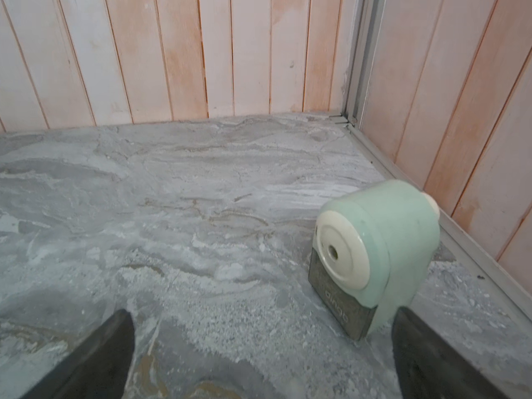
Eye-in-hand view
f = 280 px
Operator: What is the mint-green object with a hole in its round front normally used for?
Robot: Sharpening pencils
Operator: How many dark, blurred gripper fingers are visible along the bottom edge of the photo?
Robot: There are two dark gripper fingers visible.
Operator: Distance, please: fingertips to the mint-green pencil sharpener at (378, 248).
Robot: about 8.5 cm
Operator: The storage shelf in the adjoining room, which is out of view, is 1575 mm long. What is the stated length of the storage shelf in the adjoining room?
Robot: 1575 mm
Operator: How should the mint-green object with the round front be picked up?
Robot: It should be grasped gently but firmly by its opposite sides and lifted straight up.
